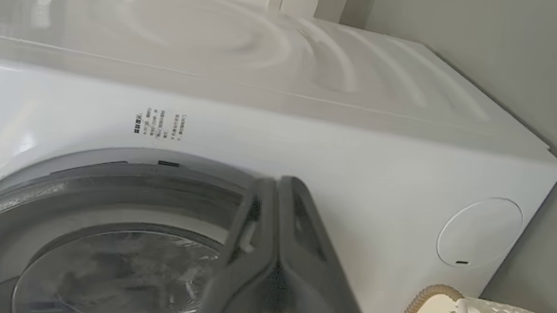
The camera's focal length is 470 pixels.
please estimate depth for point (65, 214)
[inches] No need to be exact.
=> 17 in
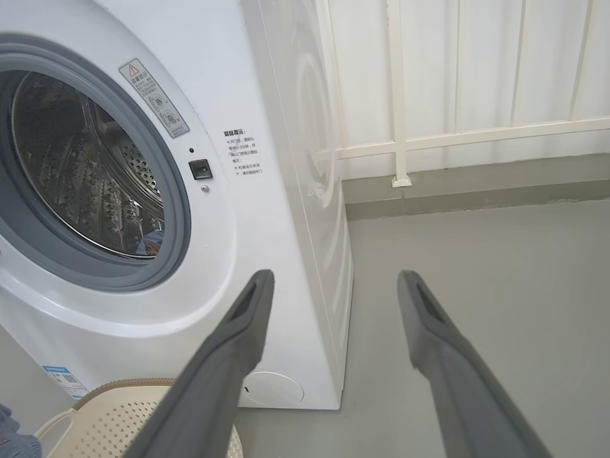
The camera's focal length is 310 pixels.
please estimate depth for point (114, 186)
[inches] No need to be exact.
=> 27 in
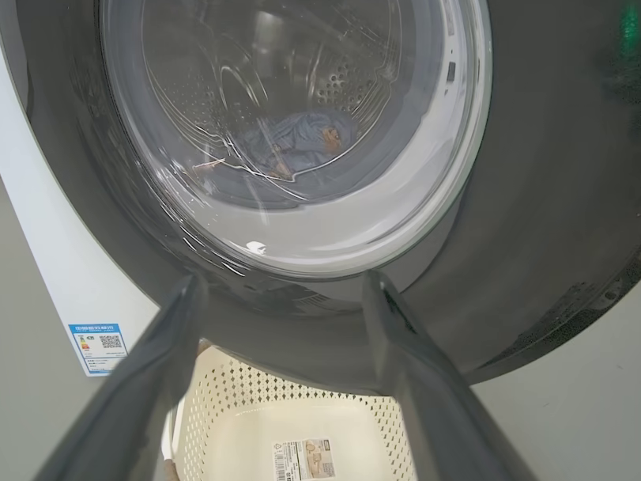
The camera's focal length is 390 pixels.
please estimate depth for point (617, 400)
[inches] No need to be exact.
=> 24 in
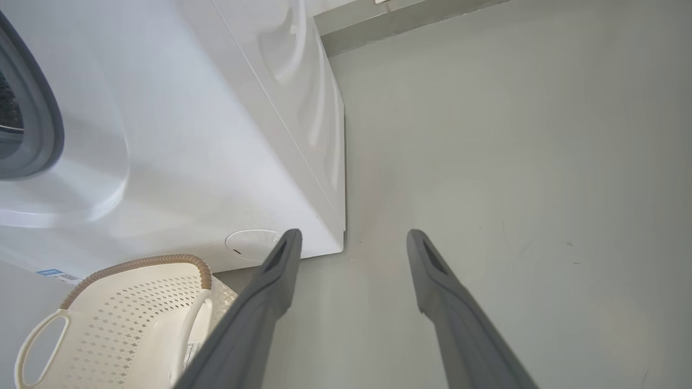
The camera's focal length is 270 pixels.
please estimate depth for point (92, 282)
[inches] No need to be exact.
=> 15 in
